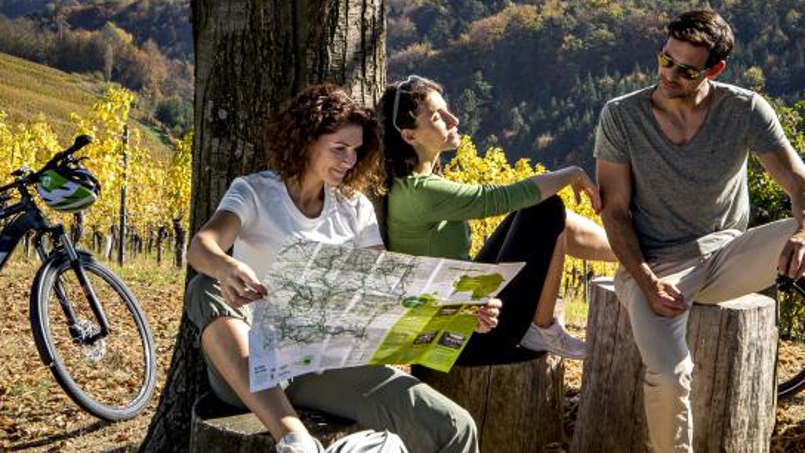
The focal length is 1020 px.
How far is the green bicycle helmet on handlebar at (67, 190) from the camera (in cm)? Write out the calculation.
Endpoints: (34, 187), (99, 187)
Actual size ≈ 26.5 cm
Size in the image = 99 - 34 = 65 px
Depth = focal length * actual size / size in the image = 1020 * 26.5 / 65 = 415.8 cm
